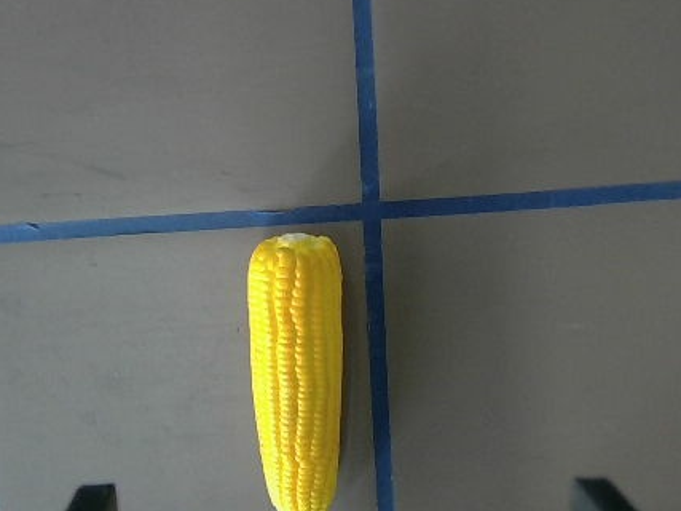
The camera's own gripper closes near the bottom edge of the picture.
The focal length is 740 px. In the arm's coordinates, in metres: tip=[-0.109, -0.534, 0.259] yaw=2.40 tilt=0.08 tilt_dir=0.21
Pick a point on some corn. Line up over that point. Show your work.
Corn: pixel (295, 291)
Spot straight below the gripper: (324, 275)
Offset right in the image ≈ -0.015 m
Offset up in the image ≈ -0.007 m
Image right, in the arm's axes = (cos(yaw), sin(yaw)) = (cos(2.40), sin(2.40)) = (-0.737, 0.675)
Image up, in the arm's axes = (-sin(yaw), cos(yaw)) = (-0.675, -0.737)
Move = offset right × image right + offset up × image up = -0.015 × (-0.737, 0.675) + (-0.007) × (-0.675, -0.737) = (0.016, -0.005) m
Goal = tip + move = (-0.109, -0.534) + (0.016, -0.005) = (-0.093, -0.539) m
Length of the move = √(0.016² + (-0.005)²) = 0.017 m
Lined up before moving (within 0.02 m)? 0.017 < 0.02, so yes
